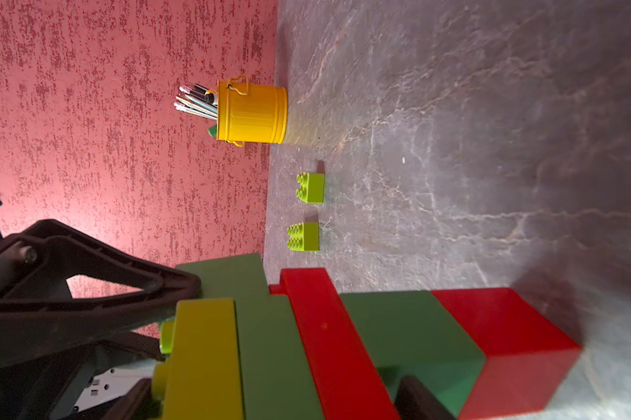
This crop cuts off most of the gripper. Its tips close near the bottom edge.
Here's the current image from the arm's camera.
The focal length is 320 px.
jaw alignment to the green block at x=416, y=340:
right 4.5 cm, up 0.8 cm
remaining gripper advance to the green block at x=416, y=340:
1.4 cm
